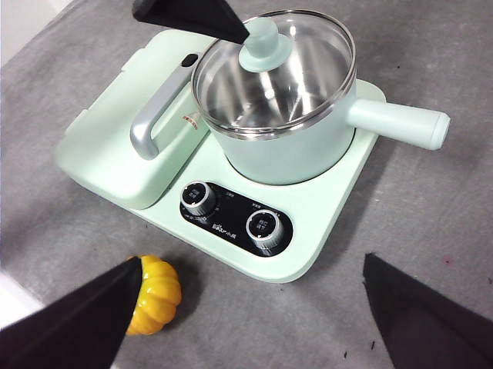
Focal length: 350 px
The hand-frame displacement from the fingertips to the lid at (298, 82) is 4.2 centimeters right, 4.3 centimeters up and 22.8 centimeters forward.
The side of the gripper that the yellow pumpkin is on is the left.
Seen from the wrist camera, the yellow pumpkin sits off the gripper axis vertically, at 15.8 centimeters down.
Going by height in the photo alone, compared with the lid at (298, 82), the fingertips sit lower.
